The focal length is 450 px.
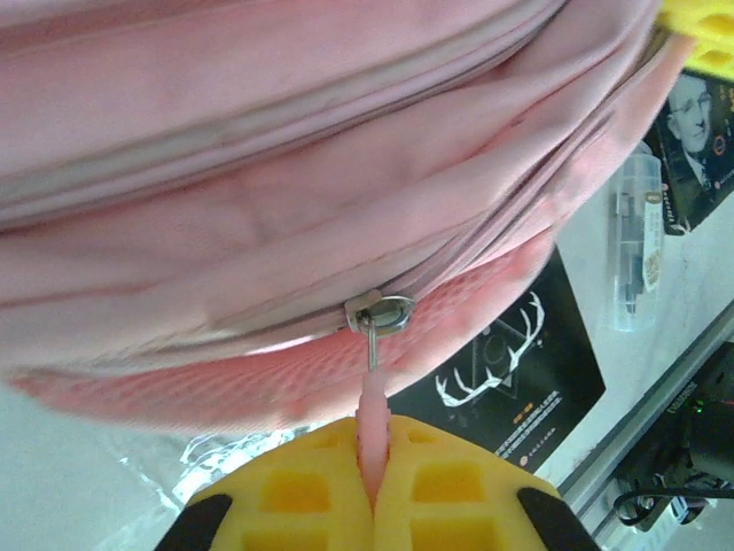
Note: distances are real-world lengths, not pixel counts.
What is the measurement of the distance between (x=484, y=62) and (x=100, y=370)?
0.151 meters

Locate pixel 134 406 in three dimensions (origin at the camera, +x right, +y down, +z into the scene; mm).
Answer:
(-71, 40, 137)

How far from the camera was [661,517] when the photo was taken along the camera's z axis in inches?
15.82

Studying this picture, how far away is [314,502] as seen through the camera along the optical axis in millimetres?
68

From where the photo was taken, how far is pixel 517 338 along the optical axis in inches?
10.62

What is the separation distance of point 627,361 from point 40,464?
0.380m

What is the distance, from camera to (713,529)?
46.0 cm

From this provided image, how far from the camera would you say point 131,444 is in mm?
183

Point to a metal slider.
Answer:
(380,312)

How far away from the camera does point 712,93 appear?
14.20 inches

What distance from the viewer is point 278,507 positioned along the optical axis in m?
0.064

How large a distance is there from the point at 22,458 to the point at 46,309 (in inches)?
3.16

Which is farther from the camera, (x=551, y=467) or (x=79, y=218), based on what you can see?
(x=551, y=467)

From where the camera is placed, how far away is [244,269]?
127 millimetres

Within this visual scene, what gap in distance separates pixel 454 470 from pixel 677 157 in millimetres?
376

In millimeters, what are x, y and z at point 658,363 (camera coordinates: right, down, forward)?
(248, 75, 380)

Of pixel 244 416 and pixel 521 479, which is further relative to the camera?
pixel 244 416
